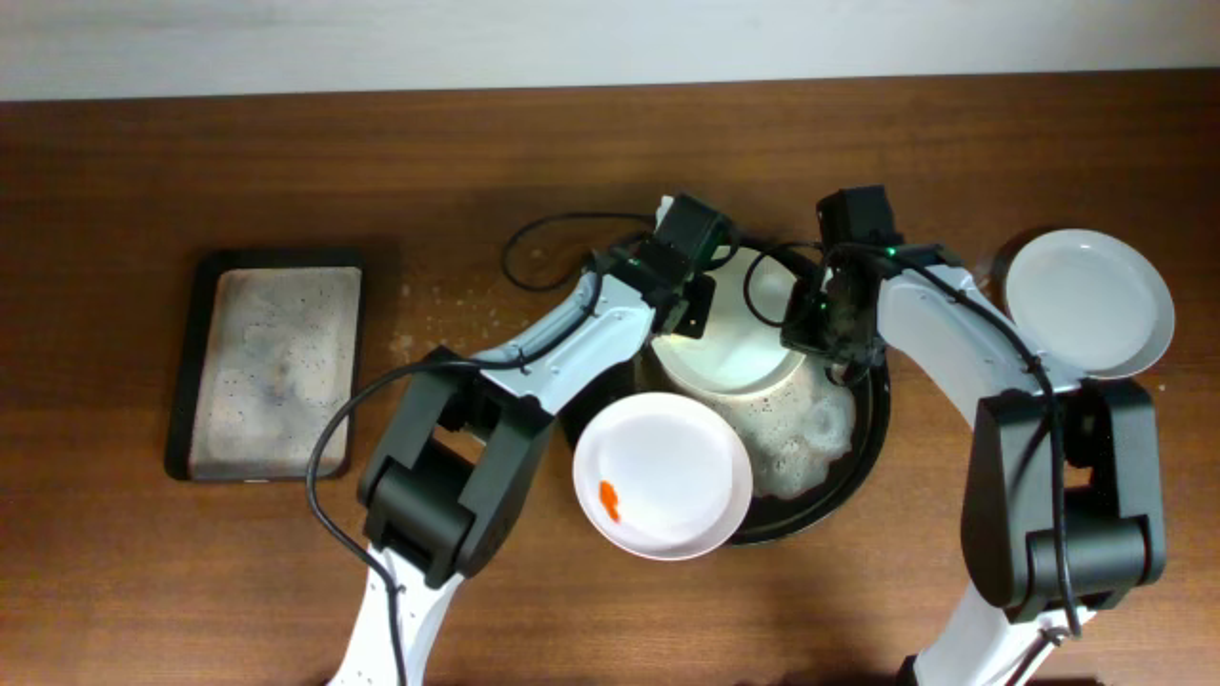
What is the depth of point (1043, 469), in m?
0.479
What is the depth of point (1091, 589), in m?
0.491
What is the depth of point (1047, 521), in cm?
48.0
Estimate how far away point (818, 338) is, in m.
0.848
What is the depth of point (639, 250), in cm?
76.1
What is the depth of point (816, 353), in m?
0.860
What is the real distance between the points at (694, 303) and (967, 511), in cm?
39.9
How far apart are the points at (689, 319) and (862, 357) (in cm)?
17.3
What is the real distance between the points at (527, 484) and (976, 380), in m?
0.289
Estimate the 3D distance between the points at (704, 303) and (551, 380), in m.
0.343
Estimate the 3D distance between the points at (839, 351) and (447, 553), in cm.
46.2
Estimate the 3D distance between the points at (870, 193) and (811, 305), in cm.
14.4
